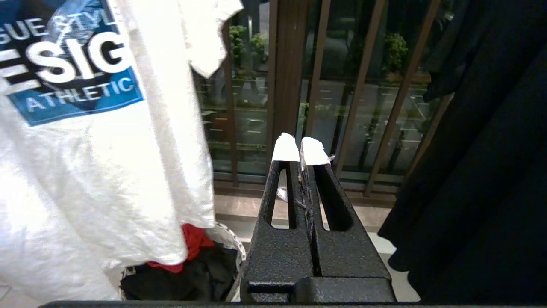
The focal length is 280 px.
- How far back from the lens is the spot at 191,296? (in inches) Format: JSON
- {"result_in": 29.6}
